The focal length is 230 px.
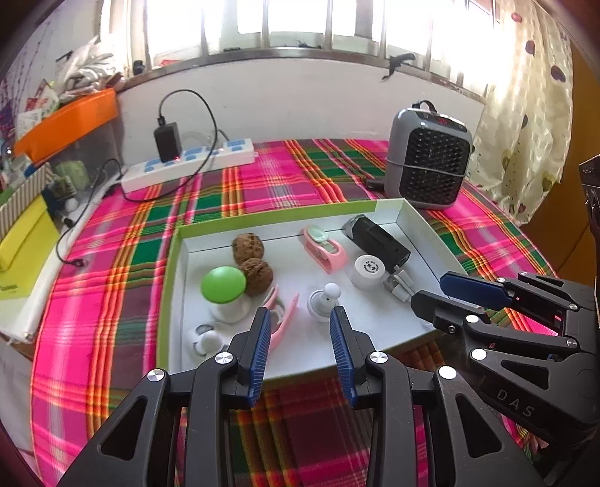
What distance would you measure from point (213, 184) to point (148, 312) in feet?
0.706

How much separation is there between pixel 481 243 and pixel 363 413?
26.8cm

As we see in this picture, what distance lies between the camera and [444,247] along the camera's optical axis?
0.600ft

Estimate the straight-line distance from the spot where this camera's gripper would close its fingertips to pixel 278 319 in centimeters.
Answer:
3.5

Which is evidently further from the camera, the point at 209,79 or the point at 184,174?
the point at 209,79

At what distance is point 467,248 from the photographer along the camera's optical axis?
9.21 inches

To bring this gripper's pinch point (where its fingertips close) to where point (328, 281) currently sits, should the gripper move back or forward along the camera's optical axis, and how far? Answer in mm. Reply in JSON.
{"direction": "forward", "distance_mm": 66}

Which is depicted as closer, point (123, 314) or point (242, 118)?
point (123, 314)

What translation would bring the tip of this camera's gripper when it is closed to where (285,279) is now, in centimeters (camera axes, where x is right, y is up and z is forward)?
(-1.2, 1.4, 6.7)

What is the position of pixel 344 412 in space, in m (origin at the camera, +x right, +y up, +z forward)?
(0.029, -0.103, 0.124)

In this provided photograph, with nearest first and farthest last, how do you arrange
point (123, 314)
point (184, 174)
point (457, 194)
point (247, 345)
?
point (247, 345), point (123, 314), point (457, 194), point (184, 174)

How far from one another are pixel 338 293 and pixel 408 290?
0.240ft

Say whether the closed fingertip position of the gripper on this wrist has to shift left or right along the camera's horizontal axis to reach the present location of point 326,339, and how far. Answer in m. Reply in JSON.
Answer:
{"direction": "right", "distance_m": 0.020}

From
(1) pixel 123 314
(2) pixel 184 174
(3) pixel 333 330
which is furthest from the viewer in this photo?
(2) pixel 184 174

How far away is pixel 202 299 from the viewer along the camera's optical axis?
0.592 feet

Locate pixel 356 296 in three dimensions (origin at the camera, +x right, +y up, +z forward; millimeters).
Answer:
(48, -35, 187)

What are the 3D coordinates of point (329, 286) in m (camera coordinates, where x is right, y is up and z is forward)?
(0.020, -0.021, 0.155)

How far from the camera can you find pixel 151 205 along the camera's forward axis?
0.286 m

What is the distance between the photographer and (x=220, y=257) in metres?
0.213

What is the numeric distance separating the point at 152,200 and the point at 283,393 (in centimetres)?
32.1

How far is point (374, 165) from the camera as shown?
0.385 m

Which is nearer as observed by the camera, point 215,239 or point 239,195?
point 215,239

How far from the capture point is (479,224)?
27.0cm

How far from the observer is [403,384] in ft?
0.202

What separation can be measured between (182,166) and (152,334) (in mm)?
288

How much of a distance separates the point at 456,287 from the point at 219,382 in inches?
6.24

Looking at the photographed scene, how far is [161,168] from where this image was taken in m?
0.322
